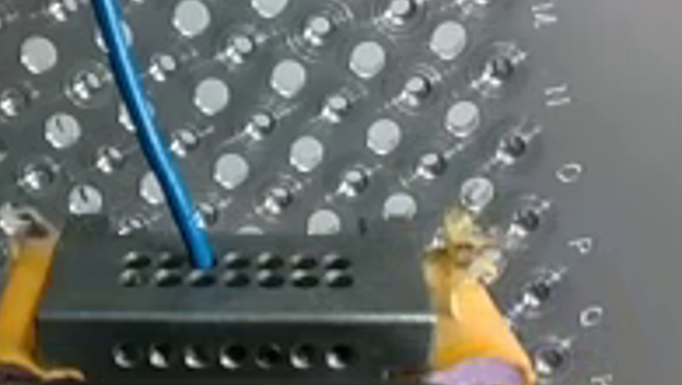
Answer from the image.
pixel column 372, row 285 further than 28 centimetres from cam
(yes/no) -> No
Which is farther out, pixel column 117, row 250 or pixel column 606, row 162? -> Pixel column 606, row 162
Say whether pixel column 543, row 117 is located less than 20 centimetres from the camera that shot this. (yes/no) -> No
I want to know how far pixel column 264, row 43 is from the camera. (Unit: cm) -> 26.1 centimetres
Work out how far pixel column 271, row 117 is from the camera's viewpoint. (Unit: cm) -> 26.7 centimetres
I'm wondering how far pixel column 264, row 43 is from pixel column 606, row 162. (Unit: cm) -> 9.1 centimetres
